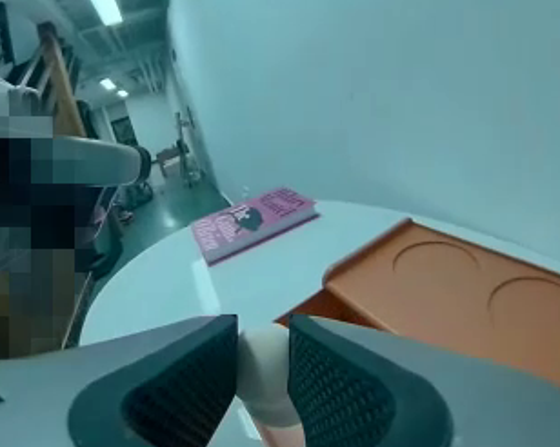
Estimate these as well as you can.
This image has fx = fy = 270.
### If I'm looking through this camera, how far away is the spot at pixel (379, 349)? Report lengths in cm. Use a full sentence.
Along the camera's viewing axis, the spot at pixel (379, 349) is 8.4 cm out.

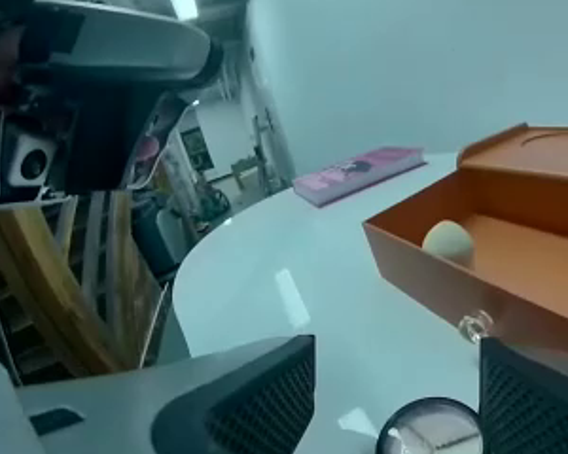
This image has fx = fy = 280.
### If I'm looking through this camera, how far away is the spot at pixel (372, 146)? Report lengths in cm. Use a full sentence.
Along the camera's viewing axis, the spot at pixel (372, 146) is 103.5 cm out.

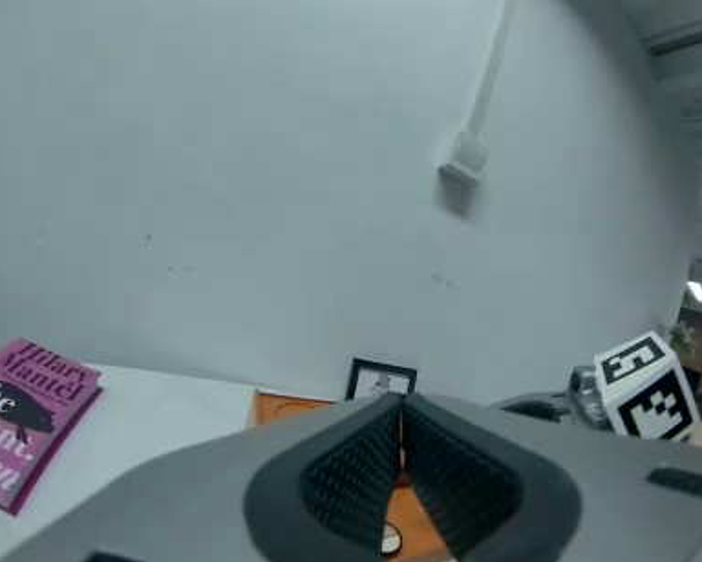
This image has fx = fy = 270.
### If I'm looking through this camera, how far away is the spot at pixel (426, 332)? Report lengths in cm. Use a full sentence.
Along the camera's viewing axis, the spot at pixel (426, 332) is 60.3 cm out.

